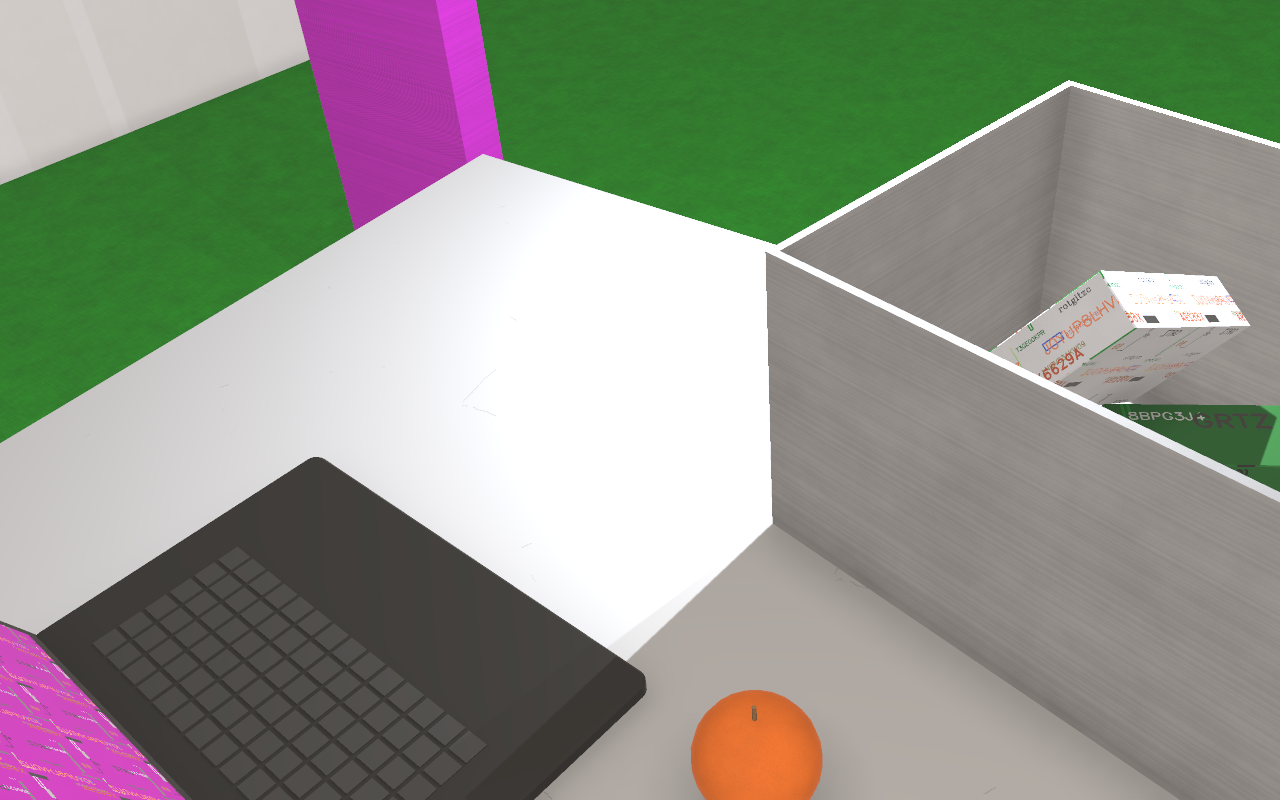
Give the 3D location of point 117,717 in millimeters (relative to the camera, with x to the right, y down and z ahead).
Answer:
(-320, 194, 754)

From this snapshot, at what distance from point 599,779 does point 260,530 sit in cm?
32.5

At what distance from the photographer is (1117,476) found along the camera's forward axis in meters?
0.59

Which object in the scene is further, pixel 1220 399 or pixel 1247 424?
pixel 1220 399

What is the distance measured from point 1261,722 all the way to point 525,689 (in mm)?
398

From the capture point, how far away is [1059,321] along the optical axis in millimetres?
691

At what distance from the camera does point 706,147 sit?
285.5 centimetres

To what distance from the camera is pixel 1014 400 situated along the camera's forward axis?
61.9cm

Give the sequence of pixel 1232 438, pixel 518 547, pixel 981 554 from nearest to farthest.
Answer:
pixel 981 554 → pixel 1232 438 → pixel 518 547

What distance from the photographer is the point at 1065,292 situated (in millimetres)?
942

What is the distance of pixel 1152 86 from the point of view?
2.90m

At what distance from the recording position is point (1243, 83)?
287.7cm

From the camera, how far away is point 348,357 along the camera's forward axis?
1.06 metres

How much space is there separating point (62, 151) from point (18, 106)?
0.15 m

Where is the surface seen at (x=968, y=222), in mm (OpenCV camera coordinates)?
(225, -121, 843)

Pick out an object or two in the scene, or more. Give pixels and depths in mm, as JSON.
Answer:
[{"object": "laptop", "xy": [305, 668], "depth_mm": 771}]

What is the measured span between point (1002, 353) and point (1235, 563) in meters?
0.20

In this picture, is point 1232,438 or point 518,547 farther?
point 518,547
